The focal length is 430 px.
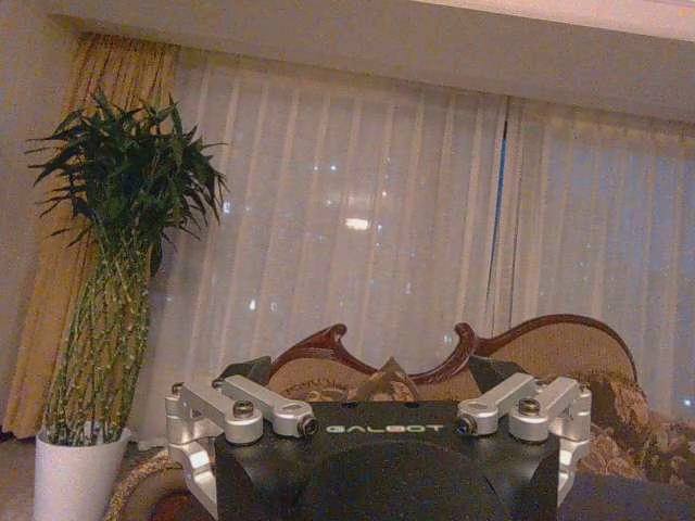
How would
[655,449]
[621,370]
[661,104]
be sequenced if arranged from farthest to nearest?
1. [661,104]
2. [621,370]
3. [655,449]

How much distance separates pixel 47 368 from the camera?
233.4 cm

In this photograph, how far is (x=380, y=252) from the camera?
8.496ft

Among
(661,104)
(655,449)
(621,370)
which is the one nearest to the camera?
(655,449)

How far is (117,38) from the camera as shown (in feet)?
8.248

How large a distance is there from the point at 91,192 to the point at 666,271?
316.6cm

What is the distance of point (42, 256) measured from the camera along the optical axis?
7.768 feet

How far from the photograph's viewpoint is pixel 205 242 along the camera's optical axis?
2.569m

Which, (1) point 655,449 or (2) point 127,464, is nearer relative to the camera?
(1) point 655,449

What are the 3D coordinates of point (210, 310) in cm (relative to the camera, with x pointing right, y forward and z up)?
(-82.2, 253.8, -26.7)

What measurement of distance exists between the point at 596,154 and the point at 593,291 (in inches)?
34.54

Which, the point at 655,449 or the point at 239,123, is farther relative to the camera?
the point at 239,123

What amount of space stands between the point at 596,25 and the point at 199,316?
8.004 ft

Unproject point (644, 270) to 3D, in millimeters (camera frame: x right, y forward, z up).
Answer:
(1844, 2646, -30)

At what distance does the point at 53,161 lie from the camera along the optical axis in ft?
5.467

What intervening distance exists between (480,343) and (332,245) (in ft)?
3.445

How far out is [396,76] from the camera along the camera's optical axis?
247.8 cm

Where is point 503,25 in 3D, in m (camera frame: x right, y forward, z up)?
(0.668, 1.836, 1.041)

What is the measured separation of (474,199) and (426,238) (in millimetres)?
388

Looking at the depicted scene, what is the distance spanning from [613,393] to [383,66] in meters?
1.957

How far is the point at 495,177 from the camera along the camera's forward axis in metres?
2.653

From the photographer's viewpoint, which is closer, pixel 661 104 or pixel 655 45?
pixel 655 45

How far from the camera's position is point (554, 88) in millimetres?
2333
